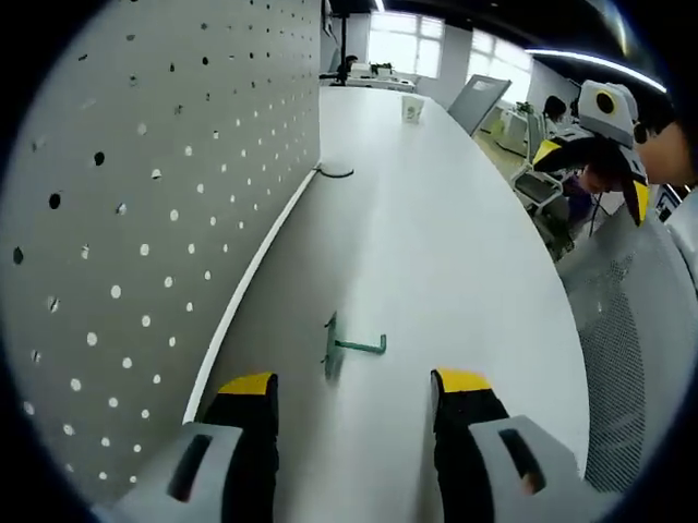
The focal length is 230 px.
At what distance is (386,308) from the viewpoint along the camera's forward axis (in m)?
0.182

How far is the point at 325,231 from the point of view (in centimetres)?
23.9

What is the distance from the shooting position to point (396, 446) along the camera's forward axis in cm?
11.3

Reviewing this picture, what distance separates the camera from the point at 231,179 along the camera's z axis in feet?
0.459

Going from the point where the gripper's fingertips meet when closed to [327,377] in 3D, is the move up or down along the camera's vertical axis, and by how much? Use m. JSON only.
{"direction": "down", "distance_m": 0.025}

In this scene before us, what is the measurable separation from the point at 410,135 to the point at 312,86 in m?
0.338

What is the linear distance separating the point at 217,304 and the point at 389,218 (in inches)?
7.81

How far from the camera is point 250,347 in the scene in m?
0.154

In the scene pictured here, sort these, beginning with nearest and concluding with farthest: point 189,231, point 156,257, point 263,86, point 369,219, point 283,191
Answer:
point 156,257, point 189,231, point 263,86, point 283,191, point 369,219

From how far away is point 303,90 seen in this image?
208 mm

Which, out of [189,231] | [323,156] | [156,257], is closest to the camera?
[156,257]

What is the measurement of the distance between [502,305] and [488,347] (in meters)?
0.050

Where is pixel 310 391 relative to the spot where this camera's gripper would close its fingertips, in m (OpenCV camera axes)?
(-0.026, 0.033, 0.012)

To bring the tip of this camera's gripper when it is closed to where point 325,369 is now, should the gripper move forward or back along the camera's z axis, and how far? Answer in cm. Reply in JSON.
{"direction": "forward", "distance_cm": 2.2}

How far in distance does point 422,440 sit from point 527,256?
0.246 m

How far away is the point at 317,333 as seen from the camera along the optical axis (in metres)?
0.165

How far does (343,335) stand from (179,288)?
11.7 centimetres

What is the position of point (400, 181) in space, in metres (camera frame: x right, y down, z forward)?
(0.071, -0.126, 0.320)

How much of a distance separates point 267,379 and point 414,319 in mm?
121

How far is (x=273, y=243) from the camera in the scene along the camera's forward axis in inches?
8.86

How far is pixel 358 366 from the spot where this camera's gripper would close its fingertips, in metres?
0.033

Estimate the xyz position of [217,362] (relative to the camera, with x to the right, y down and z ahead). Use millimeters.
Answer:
(-103, 73, 143)

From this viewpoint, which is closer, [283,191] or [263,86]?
[263,86]

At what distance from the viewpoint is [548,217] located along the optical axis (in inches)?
49.08

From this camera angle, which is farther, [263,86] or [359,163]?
[359,163]

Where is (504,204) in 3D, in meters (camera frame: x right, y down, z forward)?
(0.248, -0.102, 0.309)

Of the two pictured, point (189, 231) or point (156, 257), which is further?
point (189, 231)
